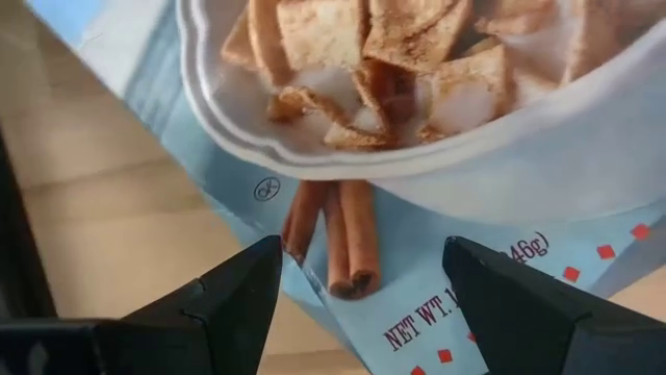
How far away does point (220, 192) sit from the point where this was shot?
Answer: 0.145 metres
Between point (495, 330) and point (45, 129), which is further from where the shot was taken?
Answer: point (45, 129)
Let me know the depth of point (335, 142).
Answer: 0.130 metres
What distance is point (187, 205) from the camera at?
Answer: 0.141 metres
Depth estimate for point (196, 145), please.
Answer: 0.141 metres
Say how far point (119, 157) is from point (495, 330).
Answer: 0.150 metres
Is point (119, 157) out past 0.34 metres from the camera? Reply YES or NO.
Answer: NO
